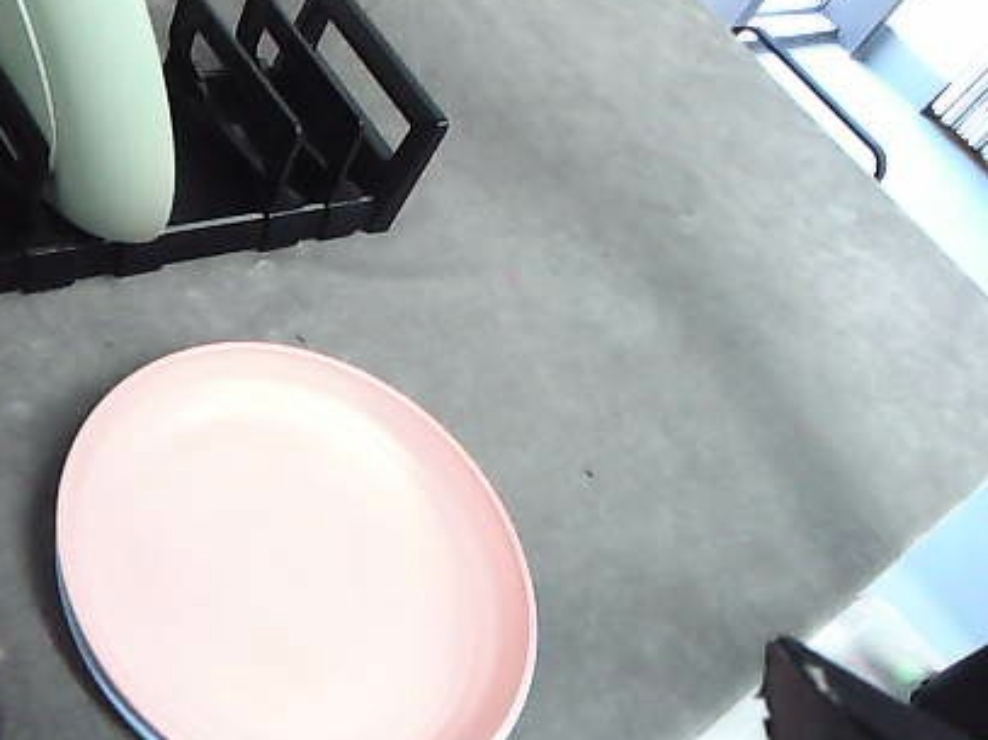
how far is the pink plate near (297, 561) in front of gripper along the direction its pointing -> 11.9in from the fingertips.
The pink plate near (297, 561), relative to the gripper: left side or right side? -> The answer is left.
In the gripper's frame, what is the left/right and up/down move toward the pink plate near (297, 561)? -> The gripper should go 1.5in left and 5.8in down.
